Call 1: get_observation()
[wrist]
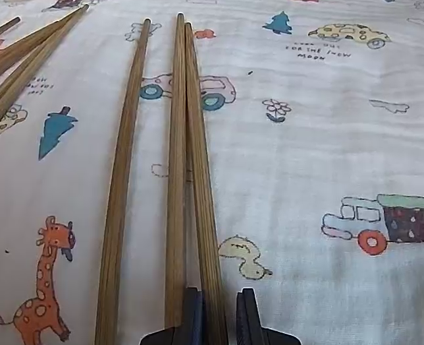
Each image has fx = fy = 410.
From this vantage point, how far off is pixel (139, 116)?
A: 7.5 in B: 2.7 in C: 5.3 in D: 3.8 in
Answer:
A
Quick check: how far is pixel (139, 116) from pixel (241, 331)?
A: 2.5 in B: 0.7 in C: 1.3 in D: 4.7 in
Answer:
D
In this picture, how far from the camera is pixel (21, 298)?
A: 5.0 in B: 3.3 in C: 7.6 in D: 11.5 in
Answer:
A
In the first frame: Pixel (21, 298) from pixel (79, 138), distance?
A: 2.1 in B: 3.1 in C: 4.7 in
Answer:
B
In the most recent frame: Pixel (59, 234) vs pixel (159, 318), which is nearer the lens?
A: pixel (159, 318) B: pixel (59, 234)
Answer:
A
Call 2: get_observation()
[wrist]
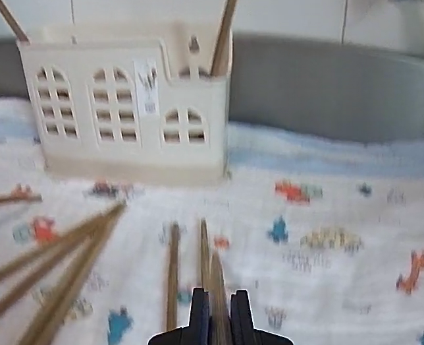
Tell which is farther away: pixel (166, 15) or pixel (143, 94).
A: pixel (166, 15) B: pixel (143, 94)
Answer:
A
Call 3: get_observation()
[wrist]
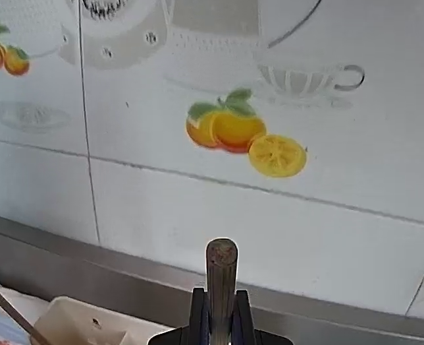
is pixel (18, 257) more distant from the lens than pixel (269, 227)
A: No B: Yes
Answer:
B
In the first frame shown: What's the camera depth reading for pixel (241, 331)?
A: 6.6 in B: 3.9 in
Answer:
B
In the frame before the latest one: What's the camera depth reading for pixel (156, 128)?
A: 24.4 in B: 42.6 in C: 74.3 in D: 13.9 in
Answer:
D
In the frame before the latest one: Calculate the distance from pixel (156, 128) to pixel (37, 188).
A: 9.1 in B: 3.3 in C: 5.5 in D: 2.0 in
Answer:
C
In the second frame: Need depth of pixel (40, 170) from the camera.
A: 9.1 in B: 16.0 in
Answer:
B
